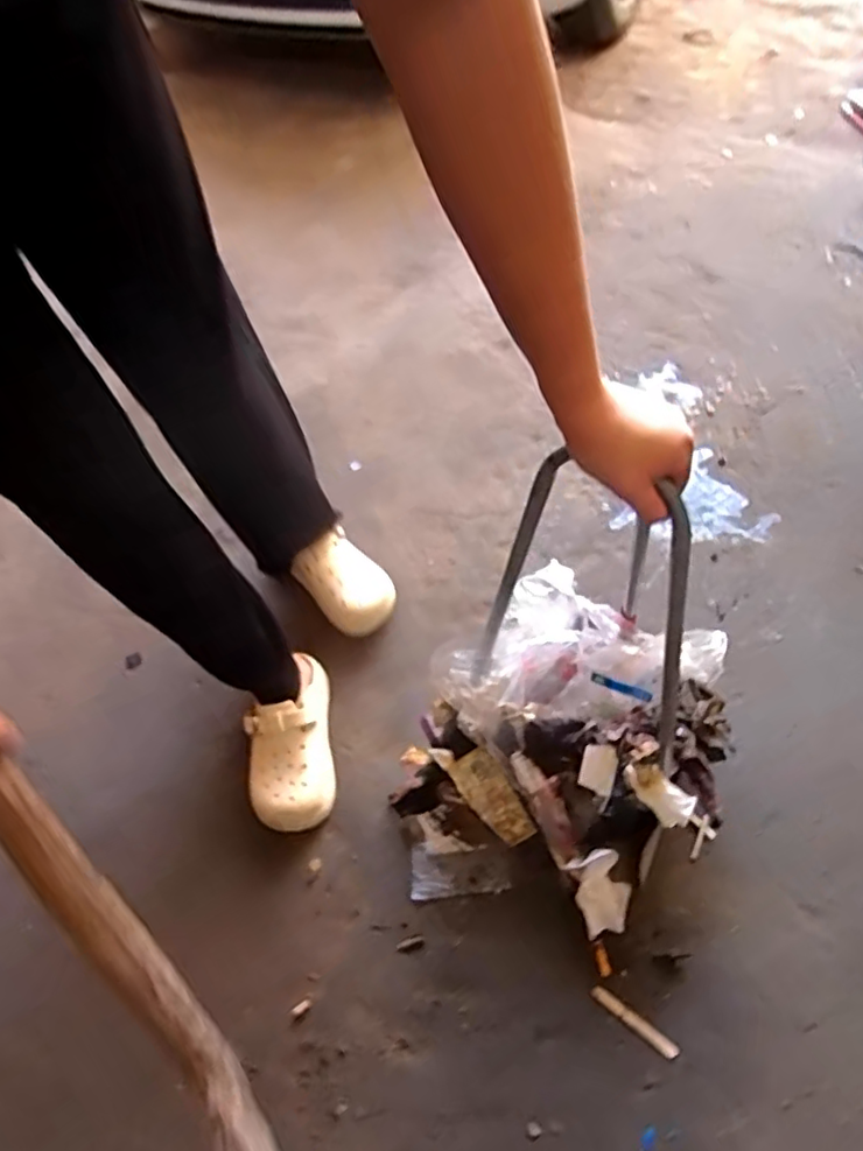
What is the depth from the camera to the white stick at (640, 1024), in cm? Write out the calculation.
Edge pixels: (592, 988), (677, 1058)
Real size across the line of sight ~ 12.5 cm
Apparent size = sqrt((677 - 592)**2 + (1058 - 988)**2) = 110 px
Focal length ~ 720 px
Distance from the camera = focal length * real size / apparent size = 720 * 12.5 / 110 = 81.8 cm
